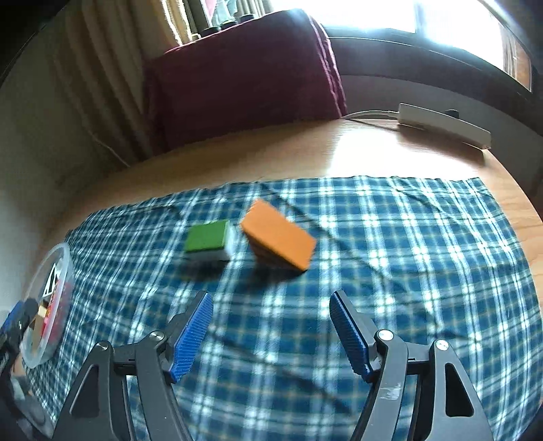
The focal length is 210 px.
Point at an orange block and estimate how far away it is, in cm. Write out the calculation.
Location: (272, 236)
Endpoints: (244, 216), (309, 265)
Apparent span = sqrt((309 - 244)**2 + (265 - 216)**2) = 81 px
True span ~ 5.9 cm
Distance = focal length * true span / apparent span = 210 * 5.9 / 81 = 15.3 cm
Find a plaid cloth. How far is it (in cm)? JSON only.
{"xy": [427, 256], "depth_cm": 13.3}
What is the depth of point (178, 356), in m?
0.063
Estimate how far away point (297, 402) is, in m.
0.096
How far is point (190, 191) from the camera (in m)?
0.250
